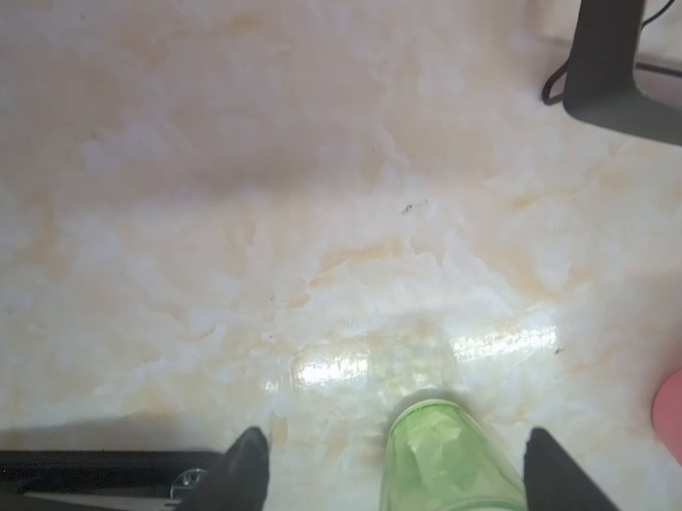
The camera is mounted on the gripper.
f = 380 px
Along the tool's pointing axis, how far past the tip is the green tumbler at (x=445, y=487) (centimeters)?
3.5
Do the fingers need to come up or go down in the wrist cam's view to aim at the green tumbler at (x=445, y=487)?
down
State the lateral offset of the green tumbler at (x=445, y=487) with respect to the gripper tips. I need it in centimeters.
2.2 right
